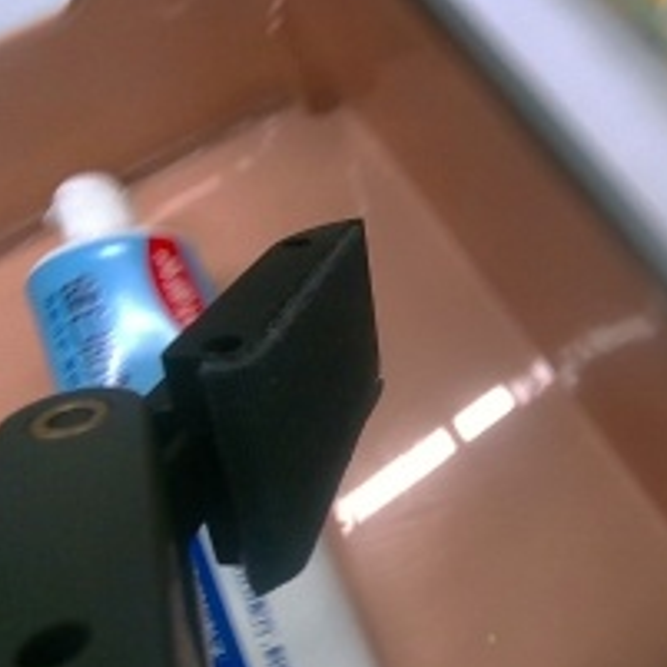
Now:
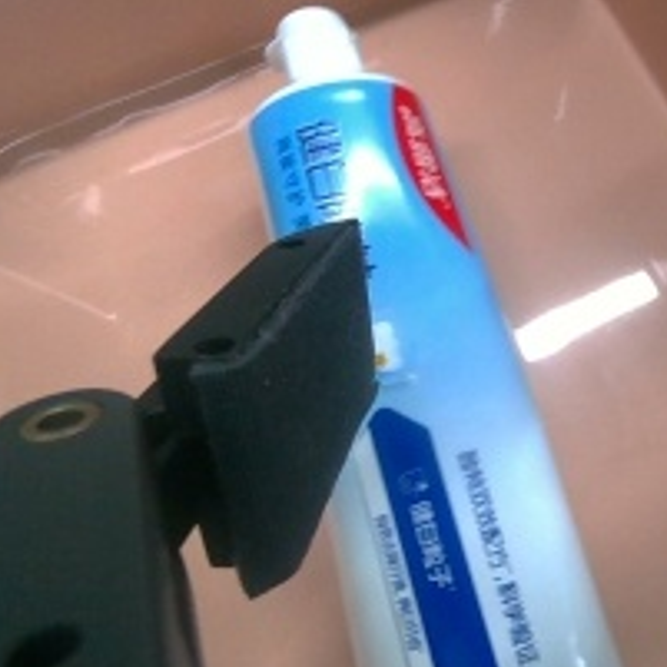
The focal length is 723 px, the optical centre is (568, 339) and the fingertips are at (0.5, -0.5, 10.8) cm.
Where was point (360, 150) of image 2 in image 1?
[118, 296]
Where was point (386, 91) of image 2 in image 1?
[142, 242]
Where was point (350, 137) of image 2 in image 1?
[109, 286]
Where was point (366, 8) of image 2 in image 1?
[146, 163]
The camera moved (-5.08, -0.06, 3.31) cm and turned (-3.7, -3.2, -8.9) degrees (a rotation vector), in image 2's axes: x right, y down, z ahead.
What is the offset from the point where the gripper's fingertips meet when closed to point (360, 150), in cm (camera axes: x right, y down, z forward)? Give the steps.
In image 1: (118, 296)
Lens distortion: small
With the camera's turn undone = (118, 296) rotated by (3.7, 3.2, 8.9) degrees = (184, 187)
Disparity in x = 184 - 360 = -176 px
Pixels from centre = 184 - 568 = -384 px
Depth = (focal length * move right - pixels from centre * move ahead) / disparity = (723 * (-5.08) - (-384) * 3.31) / (-176) = (-3672.84 - (-1271.04)) / (-176) = -2401.8 / (-176) = 13.6 cm
Right of the camera = (x - centre x) * depth / focal length = (360 - 568) * 13.6 / 723 = -3.9 cm
Down from the camera = (y - centre y) * depth / focal length = (150 - 339) * 13.6 / 723 = -3.6 cm
Offset = (right, down, depth) - fingertips = (-3.9, -3.6, 13.6) - (0.5, -0.5, 10.8) = (-4.4, -3.1, 2.8) cm
Is that point where the fingertips would close? no
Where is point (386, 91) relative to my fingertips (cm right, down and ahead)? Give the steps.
In image 1: (142, 242)
Lens distortion: small
With the camera's turn undone = (142, 242) rotated by (3.7, 3.2, 8.9) degrees = (212, 137)
Disparity in x = 212 - 386 = -174 px
Pixels from centre = 212 - 568 = -356 px
Depth = (focal length * move right - pixels from centre * move ahead) / disparity = (723 * (-5.08) - (-356) * 3.31) / (-174) = (-3672.84 - (-1178.36)) / (-174) = -2494.48 / (-174) = 14.3 cm
Right of the camera = (x - centre x) * depth / focal length = (386 - 568) * 14.3 / 723 = -3.6 cm
Down from the camera = (y - centre y) * depth / focal length = (91 - 339) * 14.3 / 723 = -4.9 cm
Offset = (right, down, depth) - fingertips = (-3.6, -4.9, 14.3) - (0.5, -0.5, 10.8) = (-4.1, -4.4, 3.5) cm
Is that point where the fingertips would close? no
